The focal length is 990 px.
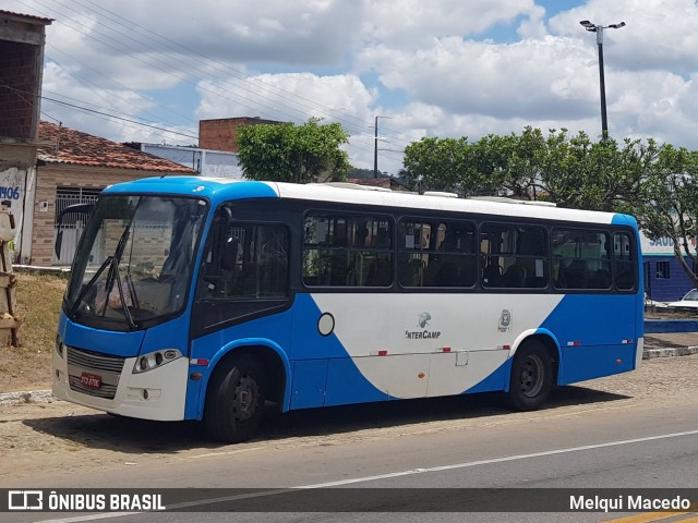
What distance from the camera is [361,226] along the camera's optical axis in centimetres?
1255

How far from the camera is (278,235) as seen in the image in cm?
1162

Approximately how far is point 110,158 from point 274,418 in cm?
1949

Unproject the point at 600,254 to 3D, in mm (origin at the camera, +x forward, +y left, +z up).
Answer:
(15883, -4037, 114)

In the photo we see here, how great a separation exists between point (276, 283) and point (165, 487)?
11.0 ft

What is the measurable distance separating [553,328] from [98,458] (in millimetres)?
7485

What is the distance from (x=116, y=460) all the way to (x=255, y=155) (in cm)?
3117

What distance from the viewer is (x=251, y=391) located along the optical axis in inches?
449

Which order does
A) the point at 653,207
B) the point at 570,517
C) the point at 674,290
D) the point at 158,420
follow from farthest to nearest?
the point at 674,290 → the point at 653,207 → the point at 158,420 → the point at 570,517

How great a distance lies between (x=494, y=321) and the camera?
14.1 meters

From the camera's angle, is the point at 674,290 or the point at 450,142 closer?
the point at 450,142

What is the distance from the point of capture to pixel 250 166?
41125mm

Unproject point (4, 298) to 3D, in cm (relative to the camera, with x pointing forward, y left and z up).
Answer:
(1544, 537, -57)

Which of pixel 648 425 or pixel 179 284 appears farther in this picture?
pixel 648 425

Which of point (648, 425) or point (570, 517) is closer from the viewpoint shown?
point (570, 517)

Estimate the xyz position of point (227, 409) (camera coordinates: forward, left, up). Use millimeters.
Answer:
(11039, 1357, -1649)

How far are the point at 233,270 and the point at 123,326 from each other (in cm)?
138

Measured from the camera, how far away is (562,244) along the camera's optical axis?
15.3 meters

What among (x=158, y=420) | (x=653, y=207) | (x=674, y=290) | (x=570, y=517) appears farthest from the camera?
(x=674, y=290)

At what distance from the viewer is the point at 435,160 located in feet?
97.2

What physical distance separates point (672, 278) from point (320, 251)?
4499cm

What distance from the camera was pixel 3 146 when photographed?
26.1m

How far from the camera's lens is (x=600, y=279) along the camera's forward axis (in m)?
15.8
